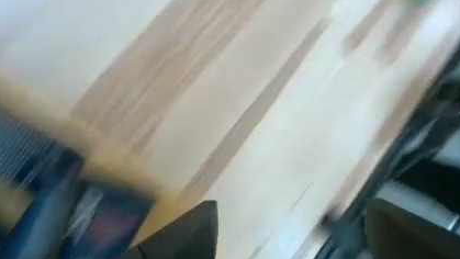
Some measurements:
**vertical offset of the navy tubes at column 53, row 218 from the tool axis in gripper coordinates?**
Down 2.0 in.

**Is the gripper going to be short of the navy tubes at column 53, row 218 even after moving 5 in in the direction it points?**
No.

